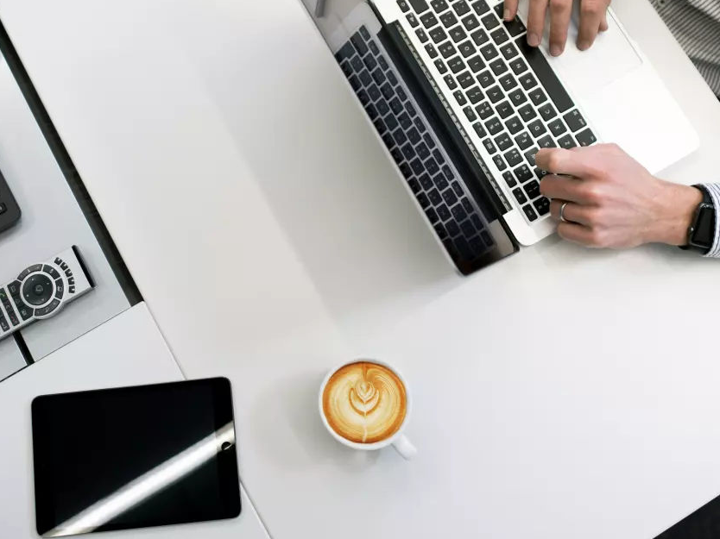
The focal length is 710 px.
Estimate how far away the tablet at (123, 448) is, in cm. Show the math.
Endpoints: (34, 467), (235, 446)
Actual size ≈ 21.8 cm
Apparent size = √((235 − 34)² + (467 − 446)²) = 202 px
Depth = focal length × actual size / apparent size = 710 × 21.8 / 202 = 76.6 cm
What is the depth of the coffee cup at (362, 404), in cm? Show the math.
Endpoints: (367, 360), (367, 450)
Actual size ≈ 9.1 cm
Apparent size = 450 − 360 = 90 px
Depth = focal length × actual size / apparent size = 710 × 9.1 / 90 = 71.8 cm
